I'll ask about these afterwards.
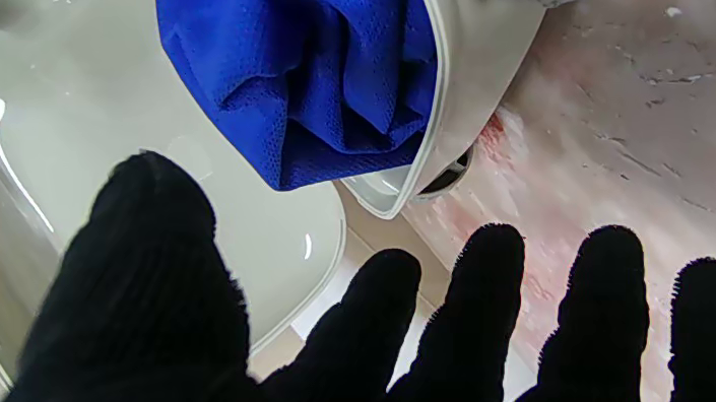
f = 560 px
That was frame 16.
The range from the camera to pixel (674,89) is 6 inches.
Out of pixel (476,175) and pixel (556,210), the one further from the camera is pixel (476,175).
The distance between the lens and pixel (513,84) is 9 inches.
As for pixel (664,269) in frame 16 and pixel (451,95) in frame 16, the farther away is pixel (664,269) in frame 16.
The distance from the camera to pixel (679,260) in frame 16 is 8 inches.
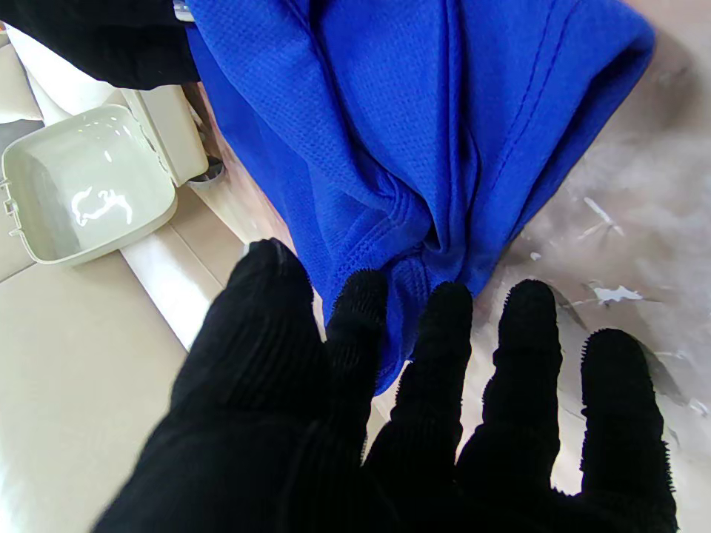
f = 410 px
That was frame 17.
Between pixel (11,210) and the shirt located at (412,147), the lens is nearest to the shirt located at (412,147).
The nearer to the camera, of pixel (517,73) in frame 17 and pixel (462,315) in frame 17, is pixel (517,73) in frame 17.
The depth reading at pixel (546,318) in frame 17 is 5 inches.
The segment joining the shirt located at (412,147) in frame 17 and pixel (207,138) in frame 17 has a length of 18 inches.
